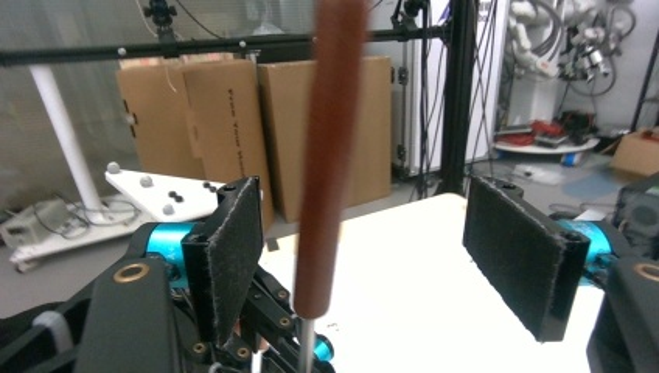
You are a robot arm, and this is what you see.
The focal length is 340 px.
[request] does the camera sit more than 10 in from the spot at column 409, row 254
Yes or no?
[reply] Yes.
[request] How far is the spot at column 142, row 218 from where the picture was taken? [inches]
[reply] Maybe 81.6 in.
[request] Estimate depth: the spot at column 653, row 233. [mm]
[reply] It's 1320 mm away.
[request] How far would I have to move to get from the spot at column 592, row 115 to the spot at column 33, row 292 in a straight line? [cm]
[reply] roughly 409.5 cm
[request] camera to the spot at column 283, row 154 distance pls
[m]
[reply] About 1.892 m from the camera.
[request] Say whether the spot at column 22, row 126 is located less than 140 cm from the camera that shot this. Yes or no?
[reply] No.
